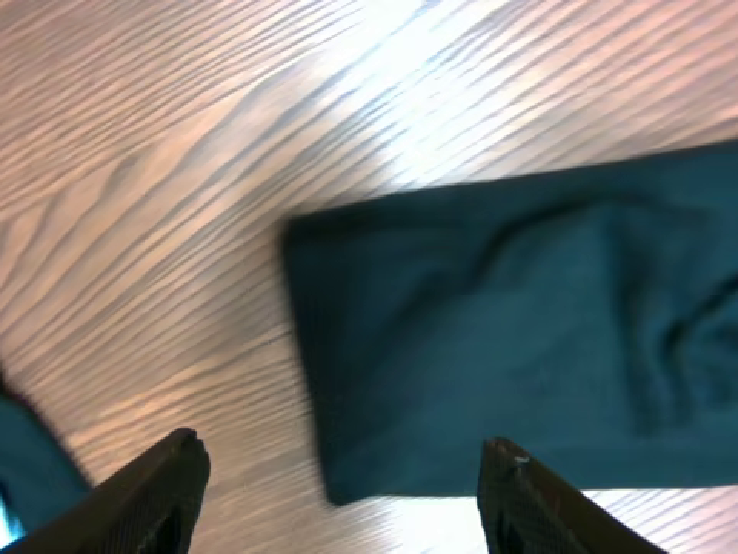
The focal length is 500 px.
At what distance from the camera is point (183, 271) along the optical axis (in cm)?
27.3

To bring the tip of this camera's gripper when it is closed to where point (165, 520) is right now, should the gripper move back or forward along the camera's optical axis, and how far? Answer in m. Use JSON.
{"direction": "back", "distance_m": 0.020}

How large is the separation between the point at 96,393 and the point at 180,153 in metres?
0.151

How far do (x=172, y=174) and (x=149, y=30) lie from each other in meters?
0.072

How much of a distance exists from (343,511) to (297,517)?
0.096 feet

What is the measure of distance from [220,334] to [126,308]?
5.5 centimetres

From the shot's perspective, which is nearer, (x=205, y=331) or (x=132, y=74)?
(x=132, y=74)

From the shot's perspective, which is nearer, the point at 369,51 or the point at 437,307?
the point at 369,51

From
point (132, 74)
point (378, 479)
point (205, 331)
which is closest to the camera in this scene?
point (132, 74)

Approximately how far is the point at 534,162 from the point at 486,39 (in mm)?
66

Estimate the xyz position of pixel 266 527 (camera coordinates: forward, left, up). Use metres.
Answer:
(0.311, 0.065, -0.158)

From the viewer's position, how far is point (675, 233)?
0.898 feet

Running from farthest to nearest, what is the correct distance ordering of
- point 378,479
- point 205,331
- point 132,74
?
1. point 378,479
2. point 205,331
3. point 132,74

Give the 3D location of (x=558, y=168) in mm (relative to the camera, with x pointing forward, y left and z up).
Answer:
(267, -99, 57)

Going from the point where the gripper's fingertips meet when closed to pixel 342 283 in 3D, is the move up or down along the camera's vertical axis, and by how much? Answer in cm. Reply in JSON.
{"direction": "up", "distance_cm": 3.0}

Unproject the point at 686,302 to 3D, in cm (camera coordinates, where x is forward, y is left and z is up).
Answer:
(28.1, -17.4, -1.4)

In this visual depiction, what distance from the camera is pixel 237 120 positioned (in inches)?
10.09

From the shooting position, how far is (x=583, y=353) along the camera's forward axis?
0.284 meters

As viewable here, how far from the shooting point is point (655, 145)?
0.266 metres

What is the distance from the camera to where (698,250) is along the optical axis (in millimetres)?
276

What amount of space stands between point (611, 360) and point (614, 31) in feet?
0.565

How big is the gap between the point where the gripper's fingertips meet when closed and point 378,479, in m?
0.226

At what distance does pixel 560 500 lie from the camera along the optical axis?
68 millimetres

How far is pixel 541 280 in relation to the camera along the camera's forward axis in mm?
277

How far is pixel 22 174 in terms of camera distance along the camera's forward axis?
0.848ft

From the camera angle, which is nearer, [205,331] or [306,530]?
[205,331]

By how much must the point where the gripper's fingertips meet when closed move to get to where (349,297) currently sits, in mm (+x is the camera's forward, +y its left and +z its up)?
(183, 5, 22)
